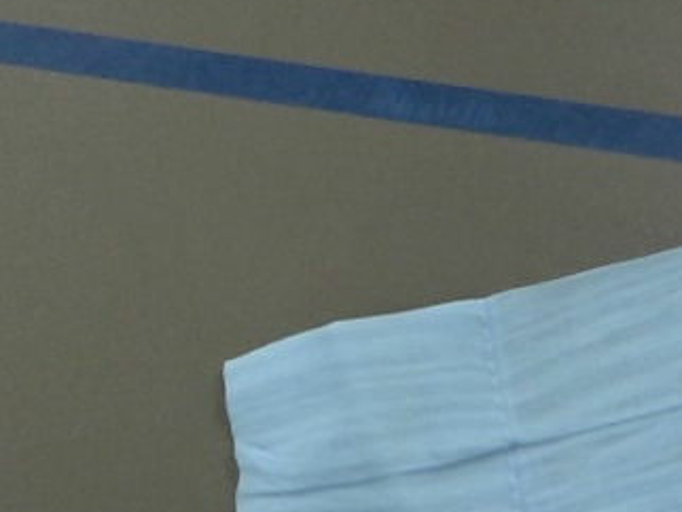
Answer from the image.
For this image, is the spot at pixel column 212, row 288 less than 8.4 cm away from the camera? no
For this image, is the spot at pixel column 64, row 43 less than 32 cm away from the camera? yes
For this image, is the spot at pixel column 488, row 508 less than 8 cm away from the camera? no
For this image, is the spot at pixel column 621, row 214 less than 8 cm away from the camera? no
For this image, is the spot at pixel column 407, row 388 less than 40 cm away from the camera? yes
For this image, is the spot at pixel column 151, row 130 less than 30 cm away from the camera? yes
